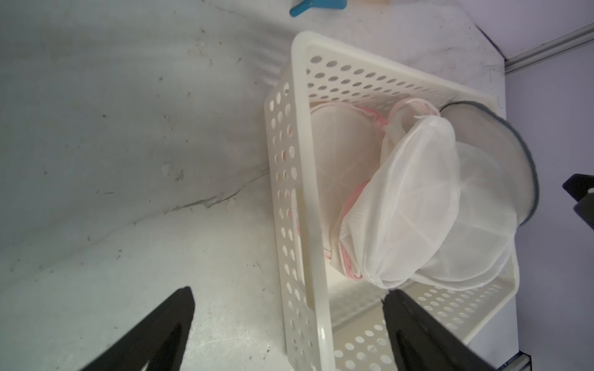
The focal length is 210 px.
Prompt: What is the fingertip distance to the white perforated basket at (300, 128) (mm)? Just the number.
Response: 89

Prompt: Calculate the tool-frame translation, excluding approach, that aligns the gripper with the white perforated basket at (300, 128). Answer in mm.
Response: 5 right and 58 up

